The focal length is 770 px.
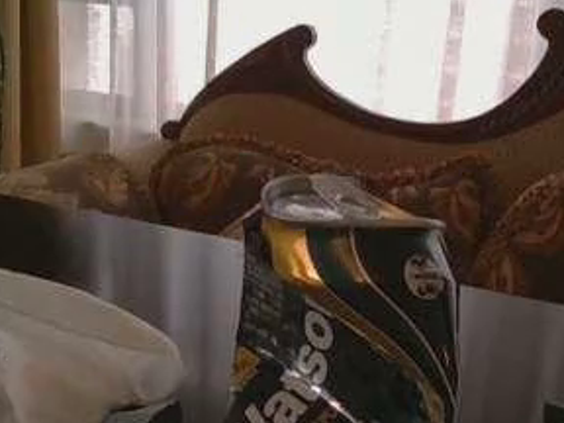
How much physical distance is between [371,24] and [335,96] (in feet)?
2.02

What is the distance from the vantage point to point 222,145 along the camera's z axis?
5.349 ft

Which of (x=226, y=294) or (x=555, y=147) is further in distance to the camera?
(x=555, y=147)

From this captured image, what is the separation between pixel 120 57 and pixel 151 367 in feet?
8.32

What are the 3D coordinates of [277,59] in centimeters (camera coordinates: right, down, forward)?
(-0.8, -34.8, 178.8)

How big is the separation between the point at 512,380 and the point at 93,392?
0.18 m

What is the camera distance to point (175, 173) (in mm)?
1629

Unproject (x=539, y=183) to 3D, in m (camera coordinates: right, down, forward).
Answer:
(0.469, -0.051, 1.370)

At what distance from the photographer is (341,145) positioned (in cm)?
169.6

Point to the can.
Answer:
(337,353)

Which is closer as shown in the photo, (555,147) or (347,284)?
(347,284)

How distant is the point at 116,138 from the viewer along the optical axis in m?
2.74

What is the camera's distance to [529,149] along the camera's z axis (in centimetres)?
155.4

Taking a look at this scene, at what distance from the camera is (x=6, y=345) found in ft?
0.83

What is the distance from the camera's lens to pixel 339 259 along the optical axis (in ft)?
0.64

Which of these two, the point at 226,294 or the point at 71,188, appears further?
the point at 71,188

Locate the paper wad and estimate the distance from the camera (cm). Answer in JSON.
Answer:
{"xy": [32, 375], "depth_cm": 25.1}

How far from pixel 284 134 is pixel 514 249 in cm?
62.5

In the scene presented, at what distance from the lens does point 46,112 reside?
9.012ft
